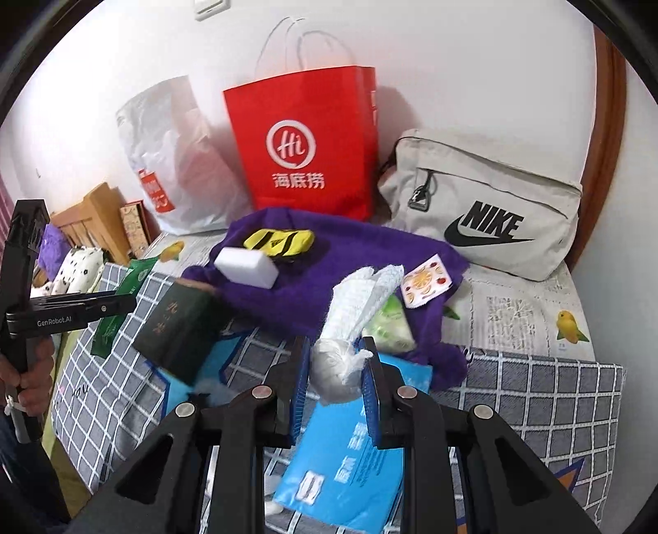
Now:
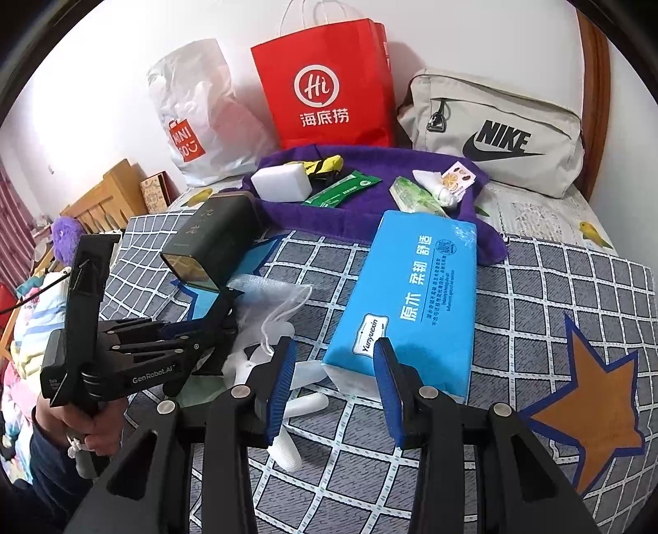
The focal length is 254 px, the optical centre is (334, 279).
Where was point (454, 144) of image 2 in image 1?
[435, 225]
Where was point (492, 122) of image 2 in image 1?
[483, 204]
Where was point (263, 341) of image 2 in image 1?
hidden
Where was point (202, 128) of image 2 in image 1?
[170, 184]
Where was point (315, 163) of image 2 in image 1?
[284, 237]
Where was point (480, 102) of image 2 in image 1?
[472, 178]
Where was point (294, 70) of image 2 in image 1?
[267, 124]
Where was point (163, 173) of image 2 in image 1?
[142, 202]
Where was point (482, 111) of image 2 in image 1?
[473, 189]
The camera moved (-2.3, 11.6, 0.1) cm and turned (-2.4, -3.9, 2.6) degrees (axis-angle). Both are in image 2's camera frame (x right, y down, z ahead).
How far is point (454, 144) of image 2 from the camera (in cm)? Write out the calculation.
Same point in image 1: (435, 225)
Lens distortion: too large to triangulate
Estimated depth ≈ 32.9 cm
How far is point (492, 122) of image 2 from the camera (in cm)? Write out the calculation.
Same point in image 1: (483, 204)
Lens distortion: too large to triangulate
Estimated depth ≈ 27.9 cm
